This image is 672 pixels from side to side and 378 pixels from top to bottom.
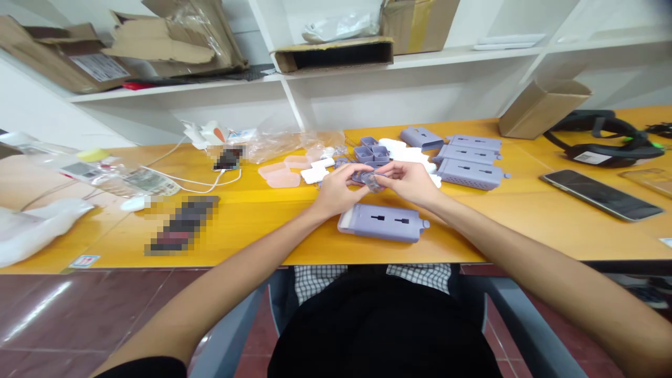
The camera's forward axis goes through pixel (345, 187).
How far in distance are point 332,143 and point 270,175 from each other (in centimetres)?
21.5

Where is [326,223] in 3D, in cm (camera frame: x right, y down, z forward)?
(-3.8, 9.8, 34.0)

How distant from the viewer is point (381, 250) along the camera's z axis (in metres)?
0.287

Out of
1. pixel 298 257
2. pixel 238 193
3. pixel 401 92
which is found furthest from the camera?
pixel 401 92

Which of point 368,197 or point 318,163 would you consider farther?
point 318,163

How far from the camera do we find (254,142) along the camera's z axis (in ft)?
1.899

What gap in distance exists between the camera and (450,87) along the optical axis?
0.741 metres

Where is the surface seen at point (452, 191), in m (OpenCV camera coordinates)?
(0.241, 0.014, 0.380)

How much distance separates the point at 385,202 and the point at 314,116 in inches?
31.35

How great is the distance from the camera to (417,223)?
0.278 metres

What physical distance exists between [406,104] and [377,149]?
556 mm

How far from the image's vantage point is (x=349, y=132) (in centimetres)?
57.8

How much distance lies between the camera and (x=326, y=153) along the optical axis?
0.475 metres

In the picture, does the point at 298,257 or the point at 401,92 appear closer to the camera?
the point at 298,257

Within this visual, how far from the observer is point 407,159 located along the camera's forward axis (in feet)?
1.431

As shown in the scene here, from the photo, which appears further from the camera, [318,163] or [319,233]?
[318,163]

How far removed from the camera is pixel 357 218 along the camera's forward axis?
298 millimetres

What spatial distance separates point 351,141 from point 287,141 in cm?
21.1

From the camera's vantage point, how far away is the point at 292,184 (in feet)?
1.384

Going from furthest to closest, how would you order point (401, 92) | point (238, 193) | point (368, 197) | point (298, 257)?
point (401, 92)
point (238, 193)
point (368, 197)
point (298, 257)

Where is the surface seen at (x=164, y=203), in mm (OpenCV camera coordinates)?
(-458, 54, 425)

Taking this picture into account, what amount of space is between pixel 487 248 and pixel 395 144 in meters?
0.378

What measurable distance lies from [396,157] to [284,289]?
1.804ft
